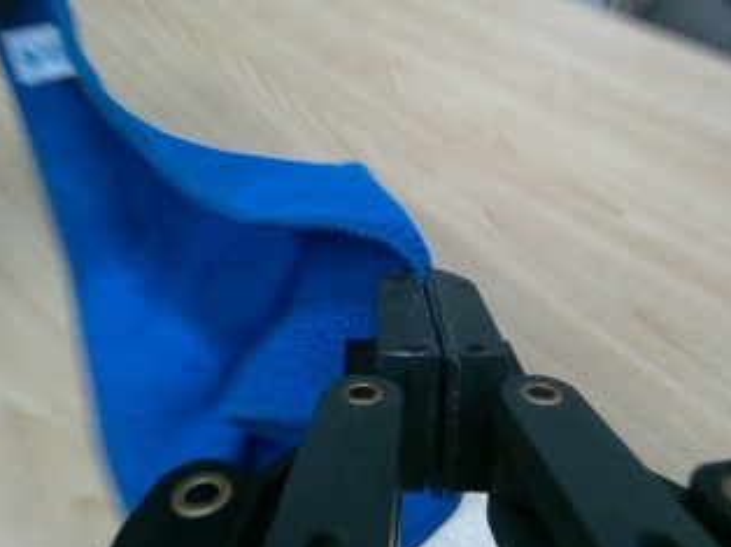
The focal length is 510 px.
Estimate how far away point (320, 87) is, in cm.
34.3
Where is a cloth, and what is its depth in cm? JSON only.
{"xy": [199, 303], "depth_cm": 23.3}
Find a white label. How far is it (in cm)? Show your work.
Pixel: (38, 57)
Edge pixels: (8, 60), (63, 48)
Span in the image = √((63 − 8)² + (60 − 48)²) = 56 px
Physical span ≈ 2.2 cm
Depth = focal length × physical span ÷ span in the image = 510 × 2.2 ÷ 56 = 20.0 cm
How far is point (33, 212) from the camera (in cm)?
28.0
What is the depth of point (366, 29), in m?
0.385
